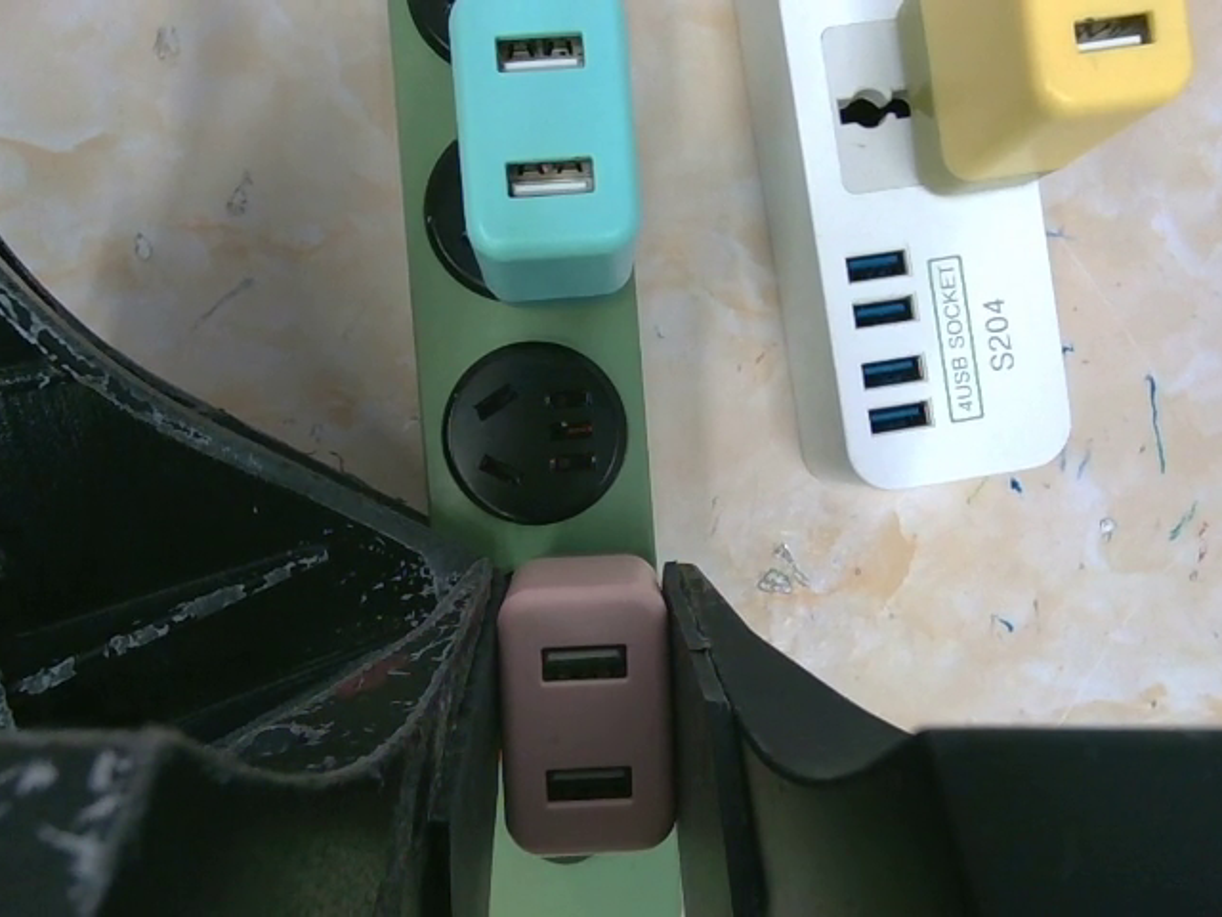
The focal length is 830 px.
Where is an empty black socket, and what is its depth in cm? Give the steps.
Location: (539, 436)
Edge pixels: (442, 434), (627, 434)
Span in pixels = 627 - 442 = 185 px
Physical span ≈ 3.7 cm
Depth = focal length * physical span / span in pixels = 830 * 3.7 / 185 = 16.6 cm
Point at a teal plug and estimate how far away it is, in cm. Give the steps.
Location: (543, 153)
Edge pixels: (458, 154), (635, 141)
Span in pixels = sqrt((635 - 458)^2 + (154 - 141)^2) = 177 px
Physical span ≈ 2.5 cm
Depth = focal length * physical span / span in pixels = 830 * 2.5 / 177 = 11.7 cm
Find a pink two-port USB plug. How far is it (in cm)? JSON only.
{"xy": [583, 726], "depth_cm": 12.1}
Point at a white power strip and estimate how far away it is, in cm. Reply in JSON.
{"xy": [934, 325], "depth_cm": 16.8}
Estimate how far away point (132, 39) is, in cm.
18.7
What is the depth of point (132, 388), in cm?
11.2
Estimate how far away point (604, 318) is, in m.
0.166
